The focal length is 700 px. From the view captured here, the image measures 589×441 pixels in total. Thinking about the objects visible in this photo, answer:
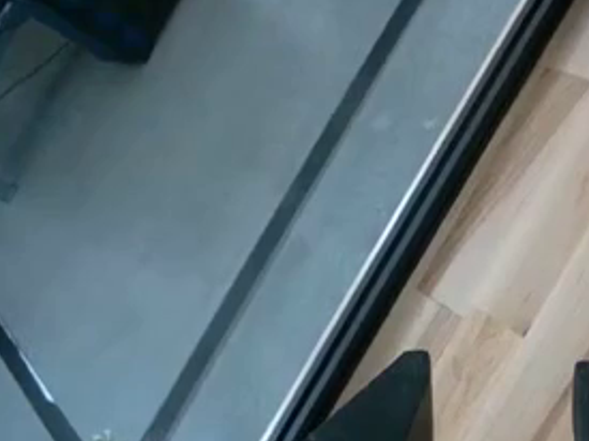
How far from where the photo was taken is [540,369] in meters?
0.370

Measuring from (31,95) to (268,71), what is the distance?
1.349 m

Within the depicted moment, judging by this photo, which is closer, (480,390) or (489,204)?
(480,390)

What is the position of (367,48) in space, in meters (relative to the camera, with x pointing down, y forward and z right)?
(-0.459, 1.887, 0.199)

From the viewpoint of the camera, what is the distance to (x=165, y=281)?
81.93 inches

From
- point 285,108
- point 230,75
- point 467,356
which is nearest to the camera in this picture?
point 467,356

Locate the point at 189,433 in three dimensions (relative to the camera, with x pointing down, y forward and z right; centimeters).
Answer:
(53.3, 178.8, -25.5)

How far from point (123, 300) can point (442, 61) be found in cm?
116.9

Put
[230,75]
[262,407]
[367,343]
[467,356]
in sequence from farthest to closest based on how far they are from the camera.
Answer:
[230,75], [262,407], [367,343], [467,356]

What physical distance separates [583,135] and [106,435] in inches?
73.12

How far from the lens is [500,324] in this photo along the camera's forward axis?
39.9 cm

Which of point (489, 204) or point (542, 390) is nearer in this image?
point (542, 390)

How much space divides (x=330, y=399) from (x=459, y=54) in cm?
134.9

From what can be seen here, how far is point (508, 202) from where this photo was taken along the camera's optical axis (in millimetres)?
426

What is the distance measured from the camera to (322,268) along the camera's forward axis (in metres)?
1.687

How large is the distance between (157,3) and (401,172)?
132.3cm

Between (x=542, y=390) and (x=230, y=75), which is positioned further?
(x=230, y=75)

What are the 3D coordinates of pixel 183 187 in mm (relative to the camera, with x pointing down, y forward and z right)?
(-95, 2197, -318)

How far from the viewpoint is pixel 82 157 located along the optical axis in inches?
104.34

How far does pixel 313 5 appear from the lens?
2117 millimetres

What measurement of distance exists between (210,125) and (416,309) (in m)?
1.841

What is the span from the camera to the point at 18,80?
3177 millimetres

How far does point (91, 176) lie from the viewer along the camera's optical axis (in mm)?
2569
